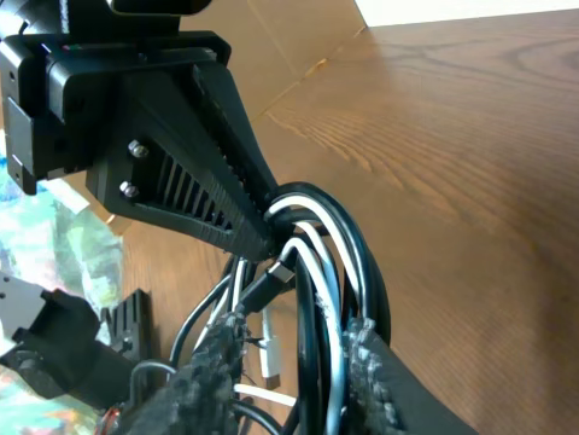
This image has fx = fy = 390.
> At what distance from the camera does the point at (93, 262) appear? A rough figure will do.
About 977mm
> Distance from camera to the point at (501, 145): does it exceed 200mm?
Yes
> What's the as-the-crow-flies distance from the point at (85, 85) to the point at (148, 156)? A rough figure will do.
About 33mm
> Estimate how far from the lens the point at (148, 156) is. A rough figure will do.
About 151mm
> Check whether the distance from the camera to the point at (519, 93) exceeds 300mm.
Yes
